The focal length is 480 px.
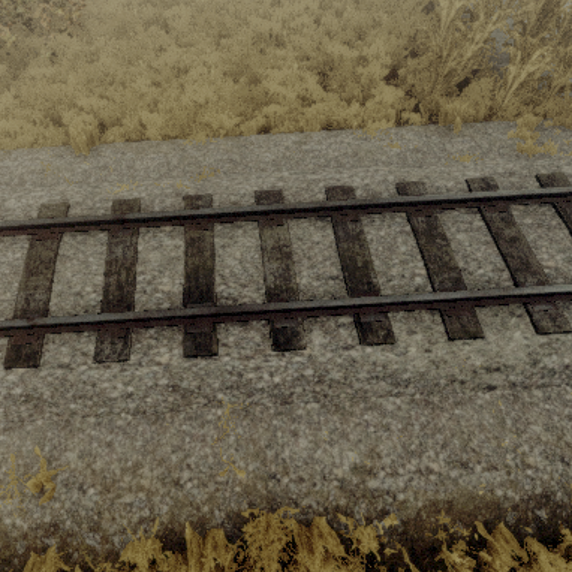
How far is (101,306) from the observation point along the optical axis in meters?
5.75

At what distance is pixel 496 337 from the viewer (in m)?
5.98

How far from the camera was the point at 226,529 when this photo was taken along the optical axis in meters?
5.03

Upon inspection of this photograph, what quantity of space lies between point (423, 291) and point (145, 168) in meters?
4.48

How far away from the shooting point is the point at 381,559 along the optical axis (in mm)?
5243

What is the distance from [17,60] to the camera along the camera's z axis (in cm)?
880

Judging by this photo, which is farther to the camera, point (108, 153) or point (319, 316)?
point (108, 153)

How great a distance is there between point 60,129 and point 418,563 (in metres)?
7.56

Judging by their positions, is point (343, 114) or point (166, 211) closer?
point (166, 211)

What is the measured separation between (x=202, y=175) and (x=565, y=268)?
5.06 meters

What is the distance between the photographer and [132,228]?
6394 millimetres

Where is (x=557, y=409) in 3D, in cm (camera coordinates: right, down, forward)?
(294, 132, 574)

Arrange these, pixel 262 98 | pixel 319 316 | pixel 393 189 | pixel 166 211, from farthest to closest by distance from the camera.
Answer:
pixel 262 98 → pixel 393 189 → pixel 166 211 → pixel 319 316

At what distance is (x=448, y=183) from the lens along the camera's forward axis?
7262 millimetres

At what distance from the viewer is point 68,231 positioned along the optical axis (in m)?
6.29

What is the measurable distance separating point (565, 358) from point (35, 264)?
655 cm

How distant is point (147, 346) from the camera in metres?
5.58

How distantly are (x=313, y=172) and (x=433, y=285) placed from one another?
247cm

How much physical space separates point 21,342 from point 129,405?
4.99 ft

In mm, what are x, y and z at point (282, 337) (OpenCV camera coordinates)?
(-70, 583, 5714)

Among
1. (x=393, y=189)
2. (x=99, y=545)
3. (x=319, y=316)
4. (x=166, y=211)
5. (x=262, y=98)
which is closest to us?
(x=99, y=545)

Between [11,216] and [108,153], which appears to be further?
[108,153]

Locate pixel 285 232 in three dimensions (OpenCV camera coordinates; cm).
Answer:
(-3, -75, 653)
